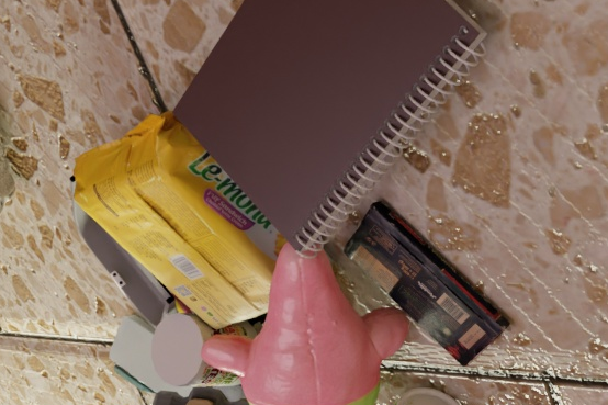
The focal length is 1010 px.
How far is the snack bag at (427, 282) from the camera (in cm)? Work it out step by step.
Edges: (360, 222), (487, 346)
Physical size ≈ 15.3 cm
Size in pixels = sqrt((487 - 360)^2 + (346 - 222)^2) = 177 px
Distance = focal length * physical size / size in pixels = 1010 * 15.3 / 177 = 87.3 cm
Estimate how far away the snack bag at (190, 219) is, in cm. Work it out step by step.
Edges: (98, 146), (266, 313)
Physical size ≈ 22.1 cm
Size in pixels = sqrt((266 - 98)^2 + (313 - 146)^2) = 237 px
Distance = focal length * physical size / size in pixels = 1010 * 22.1 / 237 = 94.2 cm
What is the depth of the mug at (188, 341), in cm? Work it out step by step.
Edges: (158, 375), (236, 376)
Physical size ≈ 8.2 cm
Size in pixels = sqrt((236 - 158)^2 + (376 - 375)^2) = 78 px
Distance = focal length * physical size / size in pixels = 1010 * 8.2 / 78 = 106.2 cm
